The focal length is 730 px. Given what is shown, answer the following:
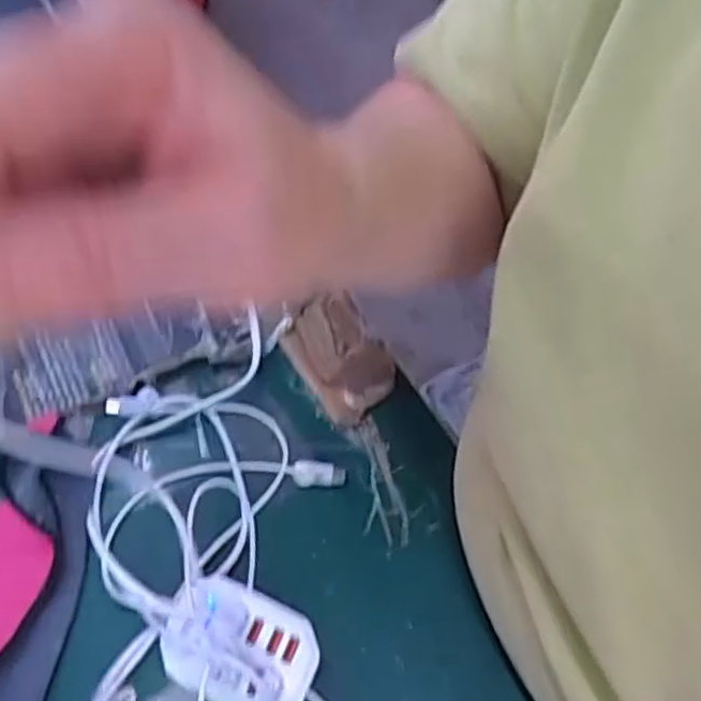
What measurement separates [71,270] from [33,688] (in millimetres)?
300

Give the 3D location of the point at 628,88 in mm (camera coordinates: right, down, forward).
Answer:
(82, -79, 235)

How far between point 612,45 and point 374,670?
0.979 ft

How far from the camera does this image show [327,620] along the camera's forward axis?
1.255 feet

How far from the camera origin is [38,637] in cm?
35.4

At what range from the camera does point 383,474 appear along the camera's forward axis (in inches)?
16.69

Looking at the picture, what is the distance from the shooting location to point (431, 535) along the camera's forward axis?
410 millimetres

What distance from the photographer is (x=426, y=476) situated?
1.385 feet

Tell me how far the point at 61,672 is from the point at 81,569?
0.050 m

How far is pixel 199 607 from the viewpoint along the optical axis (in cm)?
35.2

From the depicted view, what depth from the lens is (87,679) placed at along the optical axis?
0.355 meters

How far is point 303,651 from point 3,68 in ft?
0.979

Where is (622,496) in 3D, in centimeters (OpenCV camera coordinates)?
(8.3, 4.6, 24.5)

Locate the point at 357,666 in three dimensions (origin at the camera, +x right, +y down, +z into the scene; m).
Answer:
(0.001, 0.160, 0.374)

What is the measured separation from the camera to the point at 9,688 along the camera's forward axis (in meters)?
0.341

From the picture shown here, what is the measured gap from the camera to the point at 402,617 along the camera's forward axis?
38.9 centimetres
